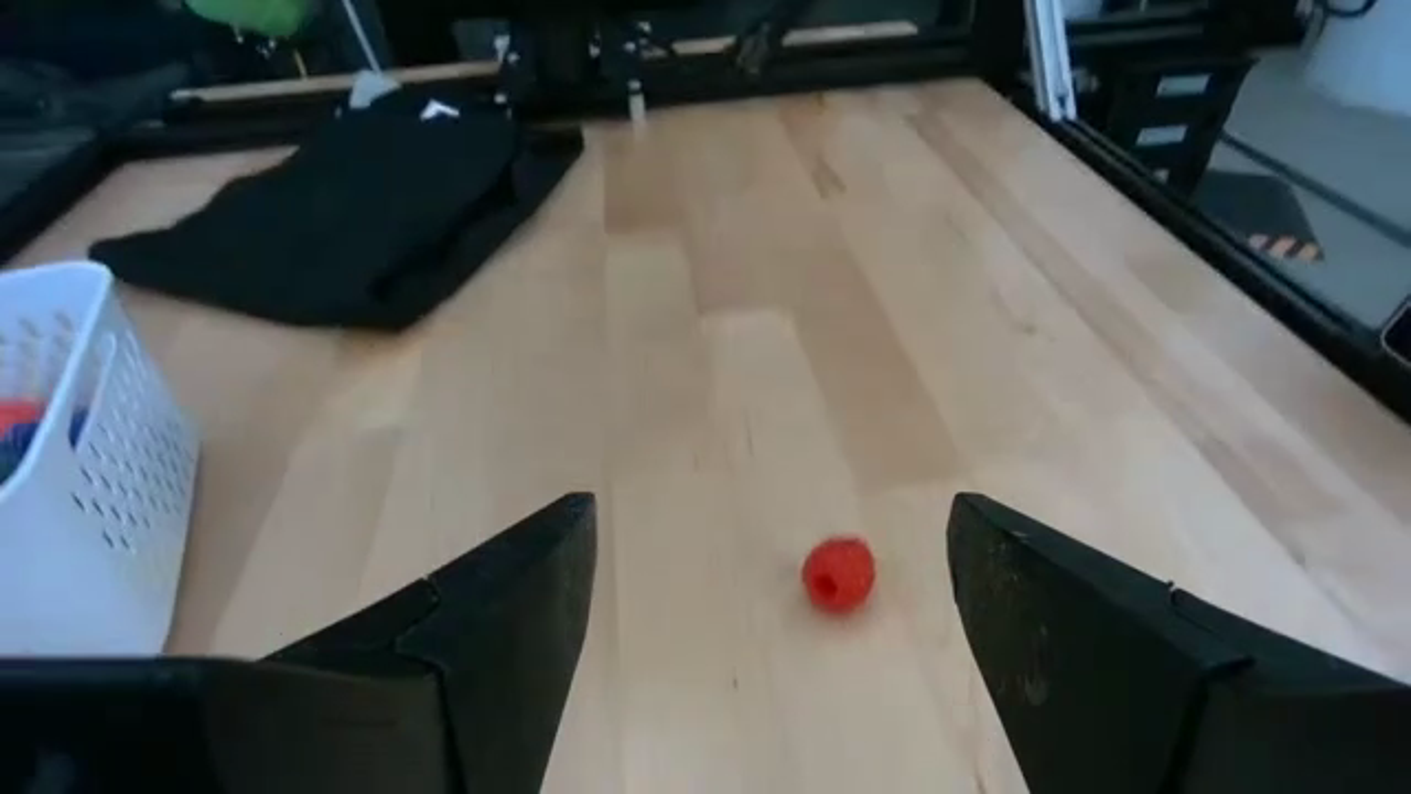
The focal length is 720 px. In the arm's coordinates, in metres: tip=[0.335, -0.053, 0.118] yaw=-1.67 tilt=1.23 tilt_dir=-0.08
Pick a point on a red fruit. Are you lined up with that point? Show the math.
Red fruit: at (838, 576)
Where the gripper would land if it went straight down: below the image
Gap right in the image ≈ 0.024 m
Gap up in the image ≈ 0.072 m
Image right, in the arm's axes = (cos(yaw), sin(yaw)) = (cos(-1.67), sin(-1.67)) = (-0.099, -0.995)
Image up, in the arm's axes = (-sin(yaw), cos(yaw)) = (0.995, -0.099)
Move = gap right × image right + gap up × image up = 0.024 × (-0.099, -0.995) + 0.072 × (0.995, -0.099) = (0.069, -0.031) m
New position = tip + move = (0.335, -0.053) + (0.069, -0.031) = (0.404, -0.084) m
Length of the move = √(0.069² + (-0.031)²) = 0.076 m
Lined up (within 0.02 m)? 0.076 ≥ 0.02, so no
